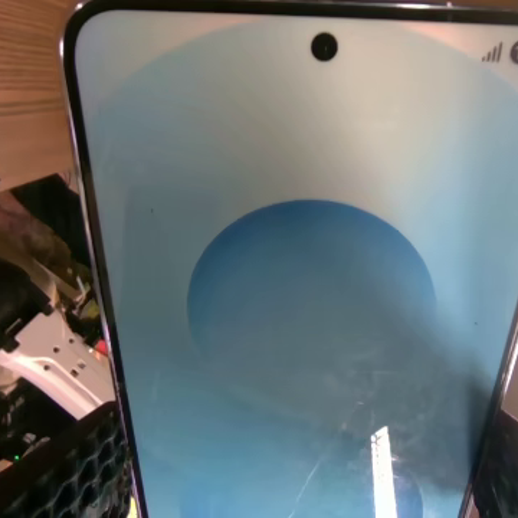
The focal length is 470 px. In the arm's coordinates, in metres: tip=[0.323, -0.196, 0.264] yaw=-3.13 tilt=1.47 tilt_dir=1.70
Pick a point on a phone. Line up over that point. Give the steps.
Phone: pixel (324, 144)
Where the gripper would land: (302, 425)
Error right in the picture: about 0.045 m
Error up in the picture: about 0.011 m
Picture right, in the arm's axes = (cos(yaw), sin(yaw)) = (cos(-3.13), sin(-3.13)) = (-1.000, -0.012)
Picture up, in the arm's axes = (-sin(yaw), cos(yaw)) = (0.012, -1.000)
Move = error right * picture right + error up * picture up = 0.045 * (-1.000, -0.012) + 0.011 * (0.012, -1.000) = (-0.045, -0.012) m
New position = tip + move = (0.323, -0.196) + (-0.045, -0.012) = (0.278, -0.208) m
Length of the move = sqrt((-0.045)^2 + (-0.012)^2) = 0.047 m
Lined up before moving (within 0.02 m)? 0.047 >= 0.02, so no
